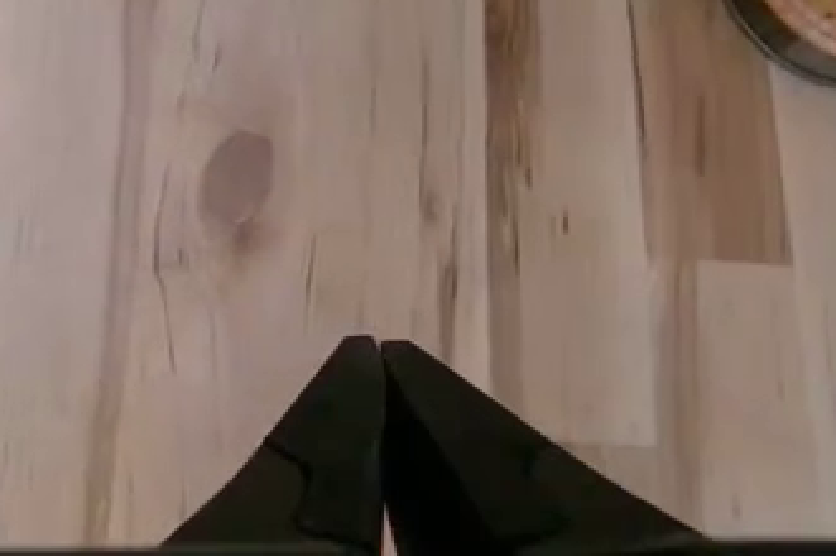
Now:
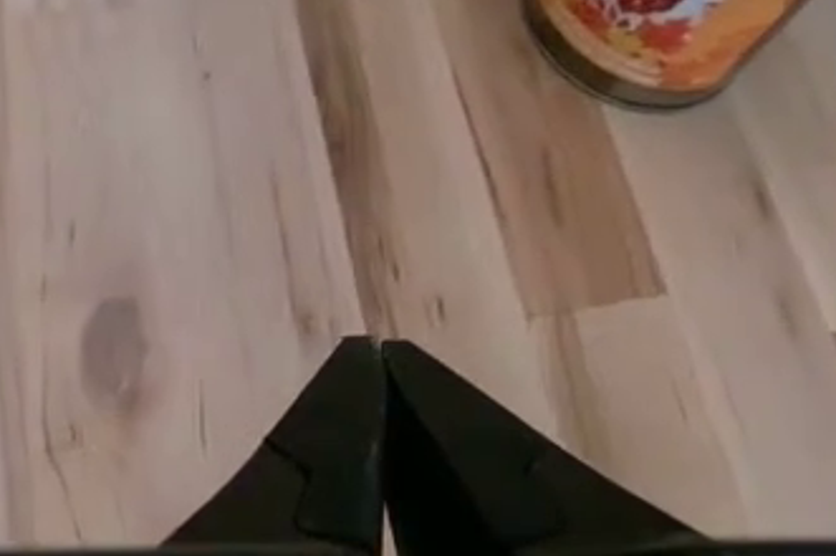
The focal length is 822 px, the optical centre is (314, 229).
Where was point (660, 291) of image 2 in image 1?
[786, 262]
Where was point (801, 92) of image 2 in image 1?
out of view
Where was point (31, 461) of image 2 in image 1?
[137, 270]
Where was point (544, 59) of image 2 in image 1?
[722, 3]
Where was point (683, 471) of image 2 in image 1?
[768, 440]
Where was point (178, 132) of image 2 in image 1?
out of view
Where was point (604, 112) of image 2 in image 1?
[771, 72]
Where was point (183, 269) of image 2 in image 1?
[319, 121]
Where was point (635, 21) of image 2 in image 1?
out of view
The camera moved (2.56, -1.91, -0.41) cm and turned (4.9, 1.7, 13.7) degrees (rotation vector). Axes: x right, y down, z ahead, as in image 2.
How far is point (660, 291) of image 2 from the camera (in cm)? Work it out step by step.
In image 1: (786, 262)
Lens distortion: small
Without the rotation = (786, 262) rotated by (-4.9, -1.7, -13.7) degrees = (758, 222)
Disparity in x = 758 − 660 = 98 px
Pixels from centre = 758 − 314 = 444 px
Depth = (focal length × move right − pixels from centre × move ahead) / disparity = (822 × 2.56 − 444 × (-0.41)) / 98 = (2104.32 − (-182.04)) / 98 = 2286.36 / 98 = 23.3 cm
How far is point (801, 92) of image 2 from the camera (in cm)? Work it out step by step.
In image 1: out of view, so can't triangulate
Estimated depth ≈ 26.1 cm
